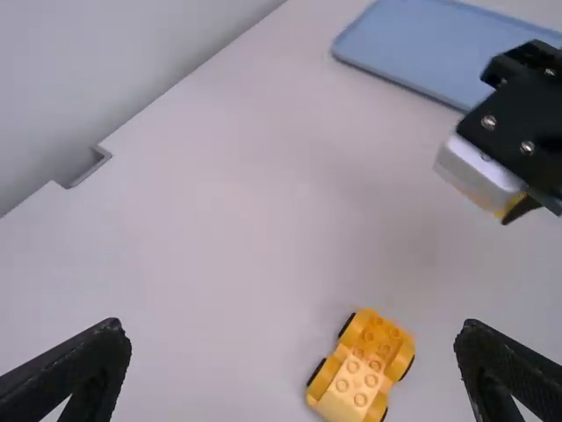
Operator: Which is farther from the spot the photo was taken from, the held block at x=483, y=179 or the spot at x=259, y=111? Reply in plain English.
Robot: Of the held block at x=483, y=179 and the spot at x=259, y=111, the one farther from the camera is the spot at x=259, y=111.
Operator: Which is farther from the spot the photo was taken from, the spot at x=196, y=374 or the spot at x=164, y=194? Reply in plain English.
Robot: Of the spot at x=196, y=374 and the spot at x=164, y=194, the one farther from the camera is the spot at x=164, y=194.
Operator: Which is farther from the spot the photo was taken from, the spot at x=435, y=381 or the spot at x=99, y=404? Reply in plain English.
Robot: Of the spot at x=435, y=381 and the spot at x=99, y=404, the one farther from the camera is the spot at x=435, y=381.
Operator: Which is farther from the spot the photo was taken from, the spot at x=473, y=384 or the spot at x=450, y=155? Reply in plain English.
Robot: Of the spot at x=473, y=384 and the spot at x=450, y=155, the one farther from the camera is the spot at x=450, y=155.
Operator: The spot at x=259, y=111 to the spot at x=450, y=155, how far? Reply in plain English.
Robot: The distance of the spot at x=259, y=111 from the spot at x=450, y=155 is about 33.9 cm.
